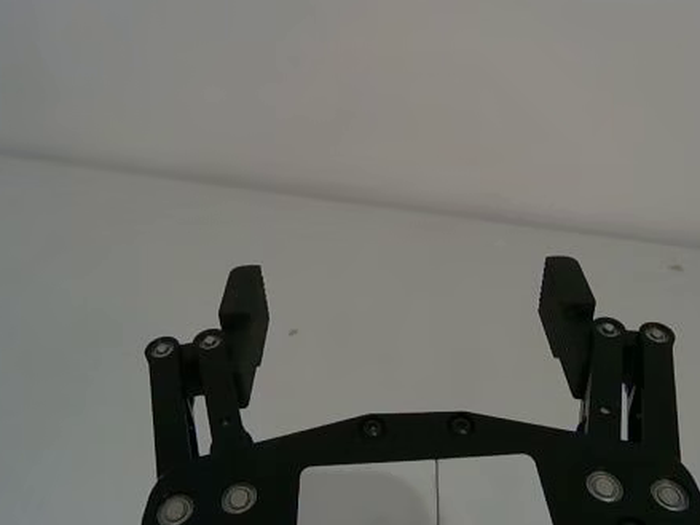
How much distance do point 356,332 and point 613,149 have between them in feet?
0.762

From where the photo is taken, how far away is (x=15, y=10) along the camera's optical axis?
0.486 m

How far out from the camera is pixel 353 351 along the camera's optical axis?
374 mm

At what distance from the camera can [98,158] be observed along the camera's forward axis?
554mm

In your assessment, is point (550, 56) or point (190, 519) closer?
point (190, 519)

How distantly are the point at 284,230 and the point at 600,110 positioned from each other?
0.245 meters

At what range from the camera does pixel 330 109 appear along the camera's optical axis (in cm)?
47.7

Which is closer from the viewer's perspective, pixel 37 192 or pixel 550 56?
pixel 550 56

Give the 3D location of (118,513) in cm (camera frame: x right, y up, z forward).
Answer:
(-10.4, -11.3, 29.5)

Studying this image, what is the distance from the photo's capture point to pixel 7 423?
0.333 m

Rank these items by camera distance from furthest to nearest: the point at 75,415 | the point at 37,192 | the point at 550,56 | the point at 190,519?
the point at 37,192 → the point at 550,56 → the point at 75,415 → the point at 190,519

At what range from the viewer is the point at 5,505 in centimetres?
29.8

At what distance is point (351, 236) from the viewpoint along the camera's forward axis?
467mm

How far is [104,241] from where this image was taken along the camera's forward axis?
460 millimetres

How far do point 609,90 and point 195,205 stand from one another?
32.2 cm

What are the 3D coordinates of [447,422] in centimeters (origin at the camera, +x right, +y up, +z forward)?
(2.0, -3.2, 12.7)

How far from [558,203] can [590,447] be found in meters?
0.386

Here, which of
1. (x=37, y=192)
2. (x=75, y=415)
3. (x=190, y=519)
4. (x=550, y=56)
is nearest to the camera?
(x=190, y=519)

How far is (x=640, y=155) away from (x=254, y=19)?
298 mm

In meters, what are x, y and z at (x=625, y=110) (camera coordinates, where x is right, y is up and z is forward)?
(0.194, 0.107, 0.424)

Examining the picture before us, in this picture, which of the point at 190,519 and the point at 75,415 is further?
the point at 75,415

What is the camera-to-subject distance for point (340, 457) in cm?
12.1

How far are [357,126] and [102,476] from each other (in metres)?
0.294
